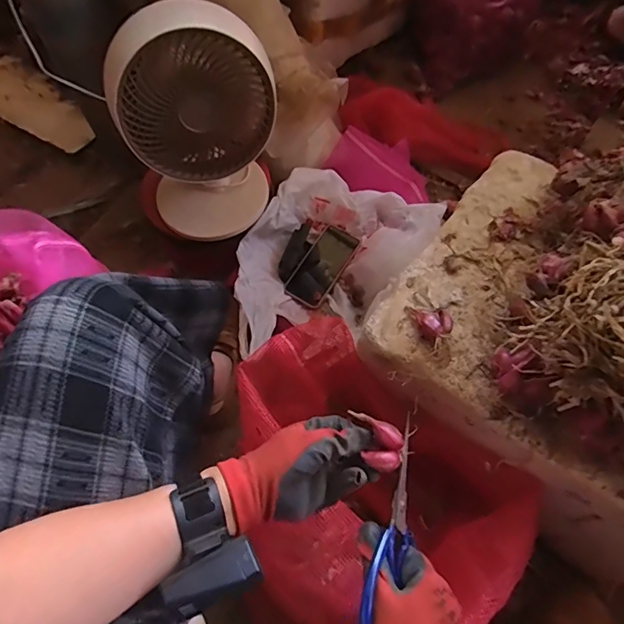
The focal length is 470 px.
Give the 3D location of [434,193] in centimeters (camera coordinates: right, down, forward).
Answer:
(27.9, -27.0, 106.9)

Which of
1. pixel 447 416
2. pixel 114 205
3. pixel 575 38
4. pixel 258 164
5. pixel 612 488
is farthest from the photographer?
pixel 575 38

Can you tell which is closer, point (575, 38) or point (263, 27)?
point (263, 27)

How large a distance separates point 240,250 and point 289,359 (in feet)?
1.052

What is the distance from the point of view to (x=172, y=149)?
27.85 inches

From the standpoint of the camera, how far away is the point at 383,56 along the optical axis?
1348mm

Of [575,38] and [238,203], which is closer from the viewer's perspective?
[238,203]

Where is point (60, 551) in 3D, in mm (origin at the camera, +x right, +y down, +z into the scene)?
(-168, 159, 312)

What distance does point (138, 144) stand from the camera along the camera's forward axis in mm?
693

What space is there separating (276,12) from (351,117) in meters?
0.272

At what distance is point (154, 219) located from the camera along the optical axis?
91.7 cm

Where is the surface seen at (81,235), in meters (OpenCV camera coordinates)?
(-0.515, -0.171, 1.051)

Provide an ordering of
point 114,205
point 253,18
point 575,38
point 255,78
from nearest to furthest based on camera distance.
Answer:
point 255,78
point 253,18
point 114,205
point 575,38

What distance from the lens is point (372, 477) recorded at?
43.3 cm

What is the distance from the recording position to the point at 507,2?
3.830 ft

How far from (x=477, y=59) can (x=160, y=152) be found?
0.968 m

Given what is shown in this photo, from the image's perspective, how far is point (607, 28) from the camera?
137.5 centimetres

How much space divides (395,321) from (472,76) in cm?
103.4

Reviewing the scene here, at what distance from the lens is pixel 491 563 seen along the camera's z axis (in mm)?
509

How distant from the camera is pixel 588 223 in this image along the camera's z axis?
1.781ft

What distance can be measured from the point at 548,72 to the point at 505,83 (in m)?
0.120

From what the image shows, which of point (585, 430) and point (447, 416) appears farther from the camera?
point (447, 416)

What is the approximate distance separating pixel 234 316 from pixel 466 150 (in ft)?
2.295
